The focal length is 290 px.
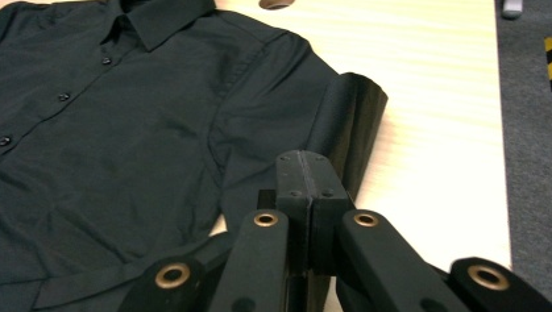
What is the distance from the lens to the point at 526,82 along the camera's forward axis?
1063 millimetres

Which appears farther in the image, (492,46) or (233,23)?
(233,23)

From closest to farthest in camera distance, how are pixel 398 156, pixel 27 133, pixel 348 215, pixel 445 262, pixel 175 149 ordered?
pixel 348 215 → pixel 445 262 → pixel 398 156 → pixel 175 149 → pixel 27 133

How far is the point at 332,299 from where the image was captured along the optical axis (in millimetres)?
154

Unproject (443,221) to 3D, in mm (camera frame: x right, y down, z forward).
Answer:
(103, 40, 176)

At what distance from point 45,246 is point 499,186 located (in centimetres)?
31.0

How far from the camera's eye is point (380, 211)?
0.185 metres

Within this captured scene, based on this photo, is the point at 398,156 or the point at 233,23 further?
the point at 233,23

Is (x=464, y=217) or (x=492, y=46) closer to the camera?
(x=464, y=217)

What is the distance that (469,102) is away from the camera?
0.230m

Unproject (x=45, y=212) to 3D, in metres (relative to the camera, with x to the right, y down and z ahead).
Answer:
(-0.176, 0.043, 0.216)

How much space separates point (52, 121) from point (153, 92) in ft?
0.339

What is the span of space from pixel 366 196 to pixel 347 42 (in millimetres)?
183

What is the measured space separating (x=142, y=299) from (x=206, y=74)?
0.268m

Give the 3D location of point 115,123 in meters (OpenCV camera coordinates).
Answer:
(-0.151, -0.031, 0.268)

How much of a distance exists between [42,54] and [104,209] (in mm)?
295

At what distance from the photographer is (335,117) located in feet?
0.563

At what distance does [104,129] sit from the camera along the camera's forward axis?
26.4 centimetres

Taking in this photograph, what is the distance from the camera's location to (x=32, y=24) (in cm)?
42.1

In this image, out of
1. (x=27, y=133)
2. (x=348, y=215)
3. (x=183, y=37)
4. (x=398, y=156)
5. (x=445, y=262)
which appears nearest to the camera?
(x=348, y=215)

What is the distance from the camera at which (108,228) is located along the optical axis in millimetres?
202

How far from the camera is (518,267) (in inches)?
27.68

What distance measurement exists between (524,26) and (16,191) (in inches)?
69.52
